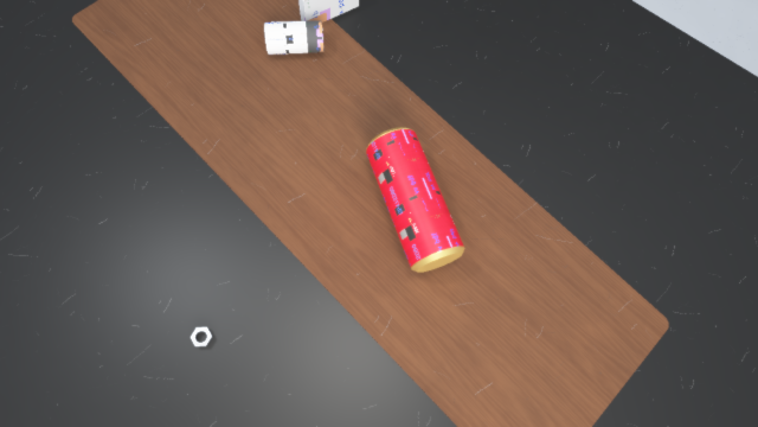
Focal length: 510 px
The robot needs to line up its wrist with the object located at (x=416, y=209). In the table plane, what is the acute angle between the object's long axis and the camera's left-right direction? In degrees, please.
70
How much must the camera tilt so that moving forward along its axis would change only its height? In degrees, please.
20
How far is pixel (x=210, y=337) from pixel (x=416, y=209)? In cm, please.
21.8
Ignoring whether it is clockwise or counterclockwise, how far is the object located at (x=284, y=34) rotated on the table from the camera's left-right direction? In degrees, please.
5
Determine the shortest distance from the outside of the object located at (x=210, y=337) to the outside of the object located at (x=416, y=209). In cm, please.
19.0
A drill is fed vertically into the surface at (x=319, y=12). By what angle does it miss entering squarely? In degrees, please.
90
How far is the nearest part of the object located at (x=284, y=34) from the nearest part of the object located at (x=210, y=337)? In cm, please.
29.4
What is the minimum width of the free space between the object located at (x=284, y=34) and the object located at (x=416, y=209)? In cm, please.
13.1
